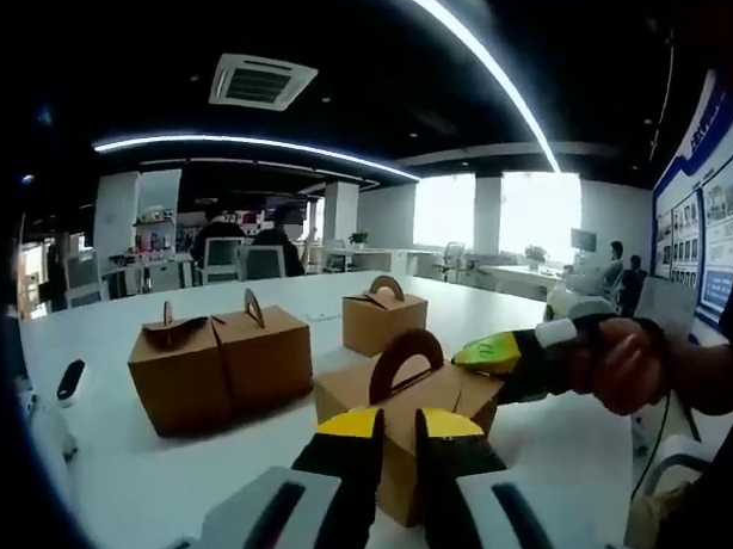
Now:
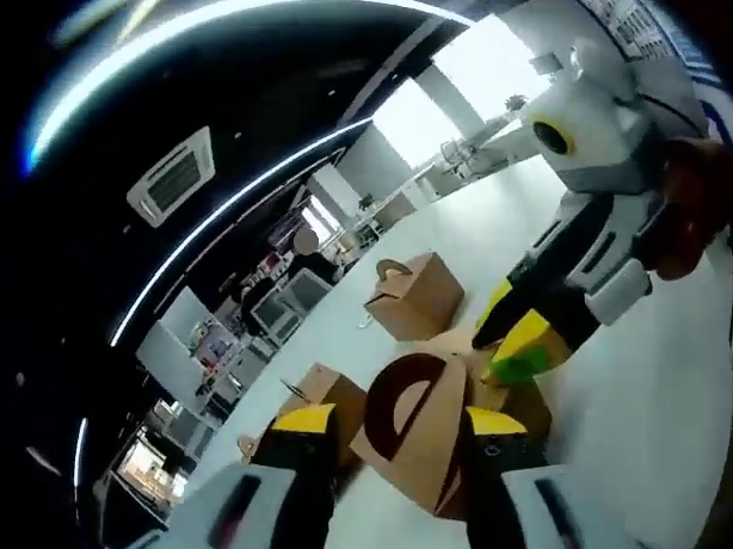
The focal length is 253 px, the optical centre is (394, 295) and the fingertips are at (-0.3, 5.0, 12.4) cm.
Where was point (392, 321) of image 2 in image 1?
[355, 327]
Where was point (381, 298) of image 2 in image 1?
[364, 302]
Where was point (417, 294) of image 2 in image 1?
[394, 319]
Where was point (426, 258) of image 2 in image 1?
[418, 300]
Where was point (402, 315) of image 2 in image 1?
[370, 328]
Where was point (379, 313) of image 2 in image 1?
[351, 313]
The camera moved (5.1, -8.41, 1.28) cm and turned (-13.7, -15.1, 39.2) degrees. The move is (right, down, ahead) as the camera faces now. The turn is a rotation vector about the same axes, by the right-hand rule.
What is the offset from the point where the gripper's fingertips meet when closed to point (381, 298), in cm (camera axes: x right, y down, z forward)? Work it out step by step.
Same point in image 1: (364, 302)
Lens distortion: small
Without the rotation = (364, 302) rotated by (13.7, 15.1, -39.2) degrees = (417, 240)
Disparity in y = 240 - 298 = -58 px
Pixels from centre = 240 - 295 = -55 px
Depth = (focal length · move down - pixels from centre · move ahead) / disparity = (253 · (-8.41) - (-55) · 1.28) / (-58) = (-2127.73 - (-70.4)) / (-58) = -2057.33 / (-58) = 35.5 cm
Right of the camera = (x - centre x) · depth / focal length = (381 - 394) · 35.5 / 253 = -1.8 cm
Down from the camera = (y - centre y) · depth / focal length = (298 - 295) · 35.5 / 253 = 0.4 cm
From the fingertips = (right, down, depth) - fingertips = (-1.8, 0.4, 35.5) - (-0.3, 5.0, 12.4) = (-1.5, -4.6, 23.1) cm
Between the fingers? no
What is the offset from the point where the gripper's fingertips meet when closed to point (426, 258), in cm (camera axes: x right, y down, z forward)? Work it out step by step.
Same point in image 1: (418, 300)
Lens distortion: small
Without the rotation = (418, 300) rotated by (13.7, 15.1, -39.2) degrees = (462, 200)
Disparity in y = 200 - 258 = -58 px
Pixels from centre = 200 - 295 = -95 px
Depth = (focal length · move down - pixels from centre · move ahead) / disparity = (253 · (-8.41) - (-95) · 1.28) / (-58) = (-2127.73 - (-121.6)) / (-58) = -2006.13 / (-58) = 34.6 cm
Right of the camera ≈ 4.6 cm
Down from the camera ≈ -5.2 cm
From the fingertips = (right, down, depth) - fingertips = (4.6, -5.2, 34.6) - (-0.3, 5.0, 12.4) = (4.9, -10.2, 22.2) cm
Between the fingers? no
